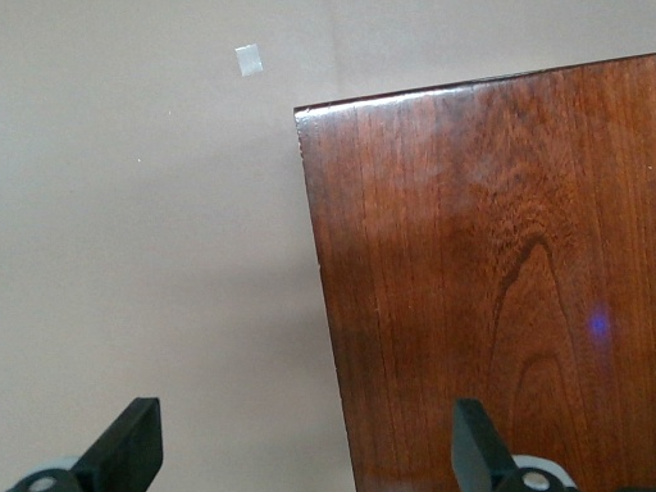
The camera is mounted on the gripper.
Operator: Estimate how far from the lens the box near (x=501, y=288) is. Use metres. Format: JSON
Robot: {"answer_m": 0.356}
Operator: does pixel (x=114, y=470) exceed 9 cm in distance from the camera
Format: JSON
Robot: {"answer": true}
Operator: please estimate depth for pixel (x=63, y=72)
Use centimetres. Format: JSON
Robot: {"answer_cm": 54.2}
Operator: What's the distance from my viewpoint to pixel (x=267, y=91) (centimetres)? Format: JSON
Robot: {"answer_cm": 53.8}
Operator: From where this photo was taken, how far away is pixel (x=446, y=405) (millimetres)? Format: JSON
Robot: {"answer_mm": 377}
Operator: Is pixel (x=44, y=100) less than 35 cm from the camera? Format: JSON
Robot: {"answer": false}
